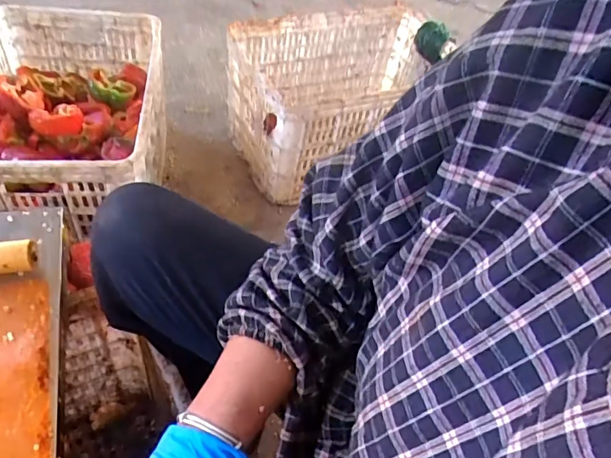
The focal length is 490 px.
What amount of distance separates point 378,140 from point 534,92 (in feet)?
0.382

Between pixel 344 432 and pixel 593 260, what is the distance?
0.290 metres

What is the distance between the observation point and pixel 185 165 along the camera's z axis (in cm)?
121.0

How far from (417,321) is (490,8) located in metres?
2.428

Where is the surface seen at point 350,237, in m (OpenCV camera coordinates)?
(0.032, 0.007, 0.363)

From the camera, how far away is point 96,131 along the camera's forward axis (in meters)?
0.948

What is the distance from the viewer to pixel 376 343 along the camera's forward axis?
1.014 ft

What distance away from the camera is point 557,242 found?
7.84 inches

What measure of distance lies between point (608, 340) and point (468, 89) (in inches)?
5.26

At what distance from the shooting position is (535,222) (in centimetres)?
21.2

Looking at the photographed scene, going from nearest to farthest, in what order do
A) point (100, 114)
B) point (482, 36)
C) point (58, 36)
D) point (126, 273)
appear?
point (482, 36) < point (126, 273) < point (100, 114) < point (58, 36)

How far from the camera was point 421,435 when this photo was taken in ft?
0.844

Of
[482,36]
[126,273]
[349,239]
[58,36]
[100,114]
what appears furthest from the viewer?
[58,36]

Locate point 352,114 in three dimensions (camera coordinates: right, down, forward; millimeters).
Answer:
(99, -242, 1065)

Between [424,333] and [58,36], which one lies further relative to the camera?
[58,36]

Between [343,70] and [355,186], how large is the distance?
3.879 ft

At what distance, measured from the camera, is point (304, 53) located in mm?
1341

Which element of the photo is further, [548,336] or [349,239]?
[349,239]

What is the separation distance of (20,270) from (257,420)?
1.049 ft

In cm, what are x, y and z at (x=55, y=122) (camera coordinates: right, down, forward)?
(-46.9, -19.9, 92.1)

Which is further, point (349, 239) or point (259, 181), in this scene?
point (259, 181)

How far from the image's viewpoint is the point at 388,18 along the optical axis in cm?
140.0

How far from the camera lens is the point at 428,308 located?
0.845 feet
